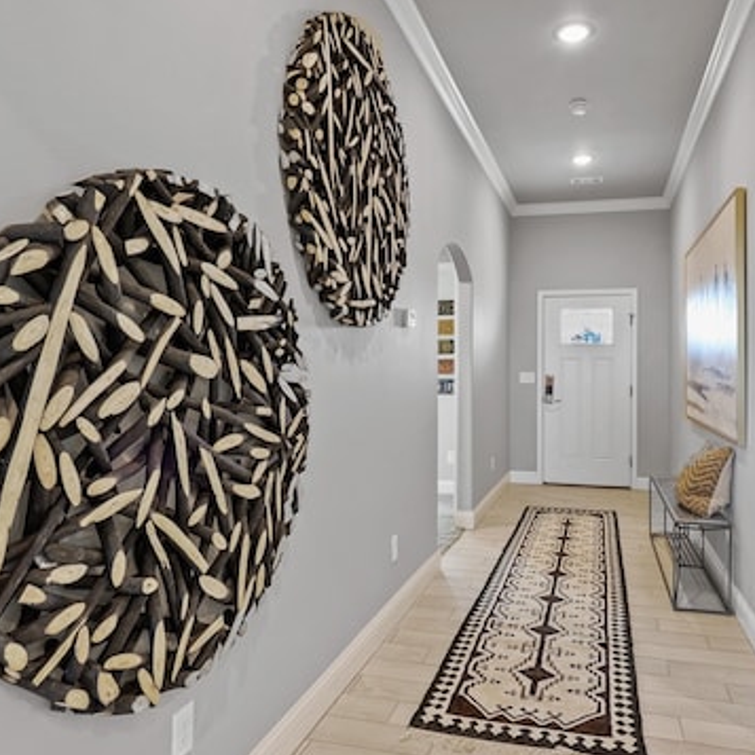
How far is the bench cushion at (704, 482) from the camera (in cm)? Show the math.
Endpoints: (705, 447), (705, 518)
True size ≈ 35.7 cm
Size in pixels = 518 - 447 = 71 px
Focal length ≈ 650 px
Distance from the camera = focal length * true size / size in pixels = 650 * 35.7 / 71 = 326.8 cm
